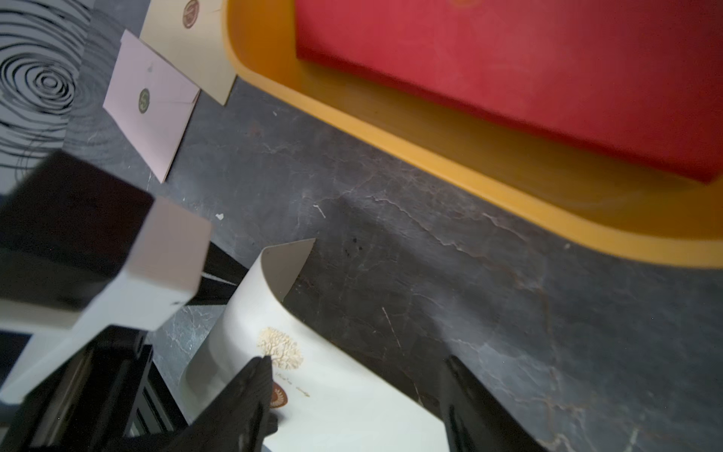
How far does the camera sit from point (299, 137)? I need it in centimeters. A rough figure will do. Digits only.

20

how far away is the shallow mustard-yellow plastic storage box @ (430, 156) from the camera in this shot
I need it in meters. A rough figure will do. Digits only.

0.09

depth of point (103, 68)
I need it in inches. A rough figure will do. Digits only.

15

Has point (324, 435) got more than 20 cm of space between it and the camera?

no

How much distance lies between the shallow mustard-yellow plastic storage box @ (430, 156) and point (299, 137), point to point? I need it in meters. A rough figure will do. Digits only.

0.14

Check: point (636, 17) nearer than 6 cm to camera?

no

